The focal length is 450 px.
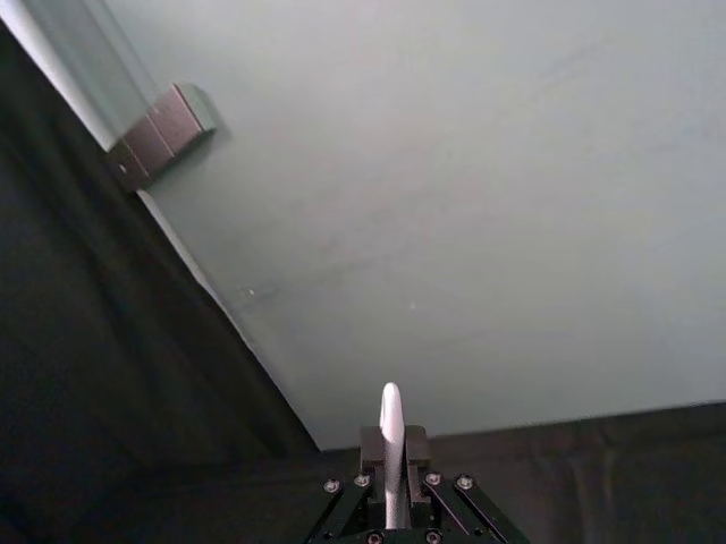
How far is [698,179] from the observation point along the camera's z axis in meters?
0.561

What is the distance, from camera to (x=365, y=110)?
2.237ft

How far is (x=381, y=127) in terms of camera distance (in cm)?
68.4

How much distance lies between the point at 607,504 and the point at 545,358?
0.439 metres

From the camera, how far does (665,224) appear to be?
0.597m

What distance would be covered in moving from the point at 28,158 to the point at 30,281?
23.4 centimetres

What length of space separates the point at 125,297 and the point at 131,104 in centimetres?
37.8

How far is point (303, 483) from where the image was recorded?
548 mm

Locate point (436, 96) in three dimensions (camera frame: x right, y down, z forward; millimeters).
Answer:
(105, -251, 635)

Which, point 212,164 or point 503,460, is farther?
point 212,164

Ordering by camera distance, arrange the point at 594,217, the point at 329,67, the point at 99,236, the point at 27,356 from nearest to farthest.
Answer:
the point at 594,217
the point at 329,67
the point at 27,356
the point at 99,236

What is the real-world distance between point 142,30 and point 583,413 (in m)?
1.010

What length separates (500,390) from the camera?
0.814 m

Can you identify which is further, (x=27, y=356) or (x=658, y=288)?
(x=27, y=356)

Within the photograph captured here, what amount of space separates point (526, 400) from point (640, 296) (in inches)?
10.72

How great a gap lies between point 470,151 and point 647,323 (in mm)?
370

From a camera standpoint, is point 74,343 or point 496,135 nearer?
point 496,135

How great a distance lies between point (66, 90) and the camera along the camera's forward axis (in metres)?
0.867

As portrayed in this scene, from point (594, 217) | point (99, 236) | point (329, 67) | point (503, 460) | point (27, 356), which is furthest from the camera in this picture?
point (99, 236)

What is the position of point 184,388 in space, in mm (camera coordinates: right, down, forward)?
(-383, 249, 958)

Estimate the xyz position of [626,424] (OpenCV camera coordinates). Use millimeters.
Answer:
(228, 131, 382)

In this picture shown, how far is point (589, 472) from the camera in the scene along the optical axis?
362mm

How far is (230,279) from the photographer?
0.953 meters
